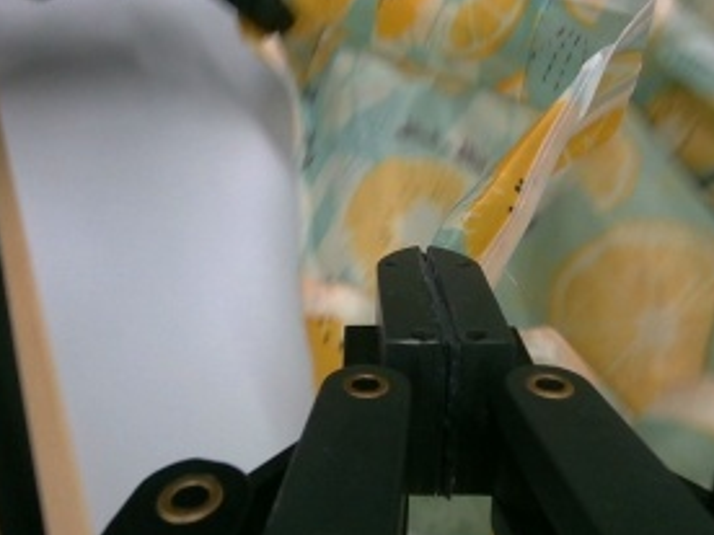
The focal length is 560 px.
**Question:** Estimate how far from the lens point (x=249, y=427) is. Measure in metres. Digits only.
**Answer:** 0.175

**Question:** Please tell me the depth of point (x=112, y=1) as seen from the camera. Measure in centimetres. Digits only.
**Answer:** 33.2

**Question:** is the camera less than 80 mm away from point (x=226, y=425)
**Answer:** no

